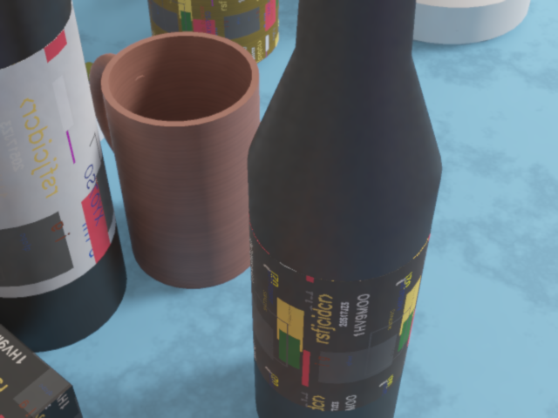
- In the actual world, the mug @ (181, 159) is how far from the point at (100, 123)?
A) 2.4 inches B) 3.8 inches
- B
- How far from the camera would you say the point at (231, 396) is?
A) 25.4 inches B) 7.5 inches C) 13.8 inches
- C
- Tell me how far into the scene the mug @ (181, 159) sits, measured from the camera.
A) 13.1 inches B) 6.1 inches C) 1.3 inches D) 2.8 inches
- A
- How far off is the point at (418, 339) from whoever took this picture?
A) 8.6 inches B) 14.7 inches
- B
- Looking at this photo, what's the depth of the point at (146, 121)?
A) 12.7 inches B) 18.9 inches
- A
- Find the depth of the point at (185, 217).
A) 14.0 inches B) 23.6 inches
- A
